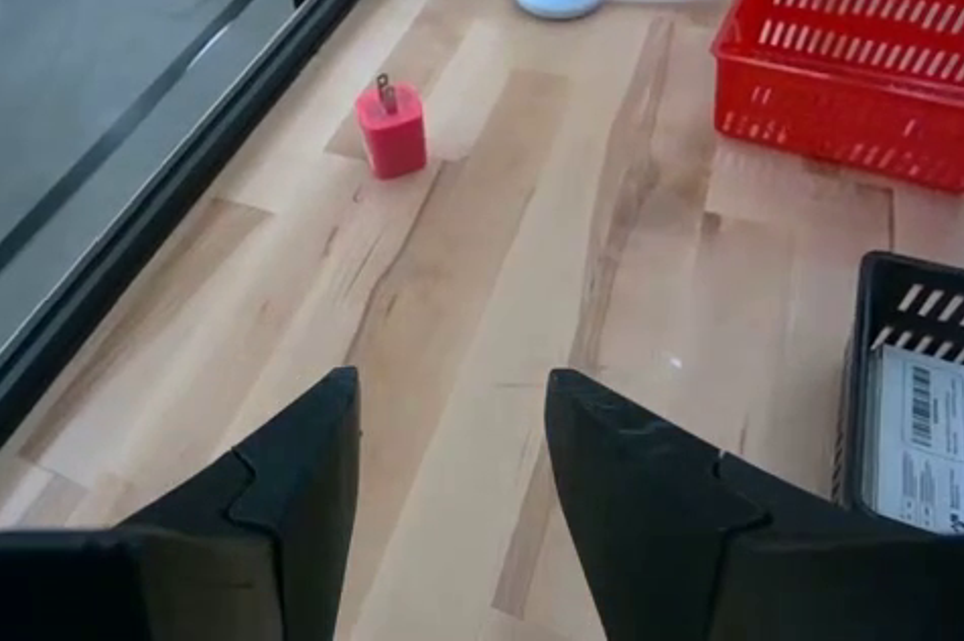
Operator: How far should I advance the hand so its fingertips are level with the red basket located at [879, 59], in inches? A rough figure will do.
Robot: about 12 inches
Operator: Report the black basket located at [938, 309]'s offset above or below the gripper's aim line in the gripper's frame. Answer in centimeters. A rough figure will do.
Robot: 4 centimeters down
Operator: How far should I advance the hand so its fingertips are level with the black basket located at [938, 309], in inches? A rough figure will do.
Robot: about 5 inches
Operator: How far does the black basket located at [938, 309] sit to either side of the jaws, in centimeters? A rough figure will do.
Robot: 20 centimeters right
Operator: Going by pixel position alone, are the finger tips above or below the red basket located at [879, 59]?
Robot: below
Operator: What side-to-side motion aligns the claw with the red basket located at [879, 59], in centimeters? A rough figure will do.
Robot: 28 centimeters right
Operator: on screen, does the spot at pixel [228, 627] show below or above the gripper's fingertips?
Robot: below
